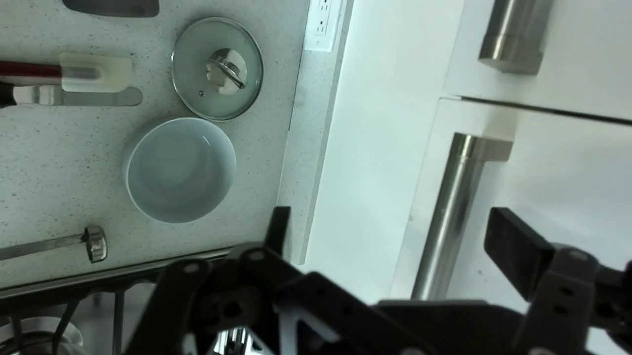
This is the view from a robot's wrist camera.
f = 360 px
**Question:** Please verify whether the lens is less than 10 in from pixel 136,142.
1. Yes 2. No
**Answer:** 2

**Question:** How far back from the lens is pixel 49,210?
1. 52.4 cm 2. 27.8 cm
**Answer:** 1

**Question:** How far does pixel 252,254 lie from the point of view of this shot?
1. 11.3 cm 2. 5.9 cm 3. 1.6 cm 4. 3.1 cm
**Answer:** 1

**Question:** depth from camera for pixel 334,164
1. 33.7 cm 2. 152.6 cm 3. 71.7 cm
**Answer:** 3

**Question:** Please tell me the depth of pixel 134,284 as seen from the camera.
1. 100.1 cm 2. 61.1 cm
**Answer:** 2

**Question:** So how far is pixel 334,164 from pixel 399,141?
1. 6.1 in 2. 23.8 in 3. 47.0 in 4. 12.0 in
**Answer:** 1

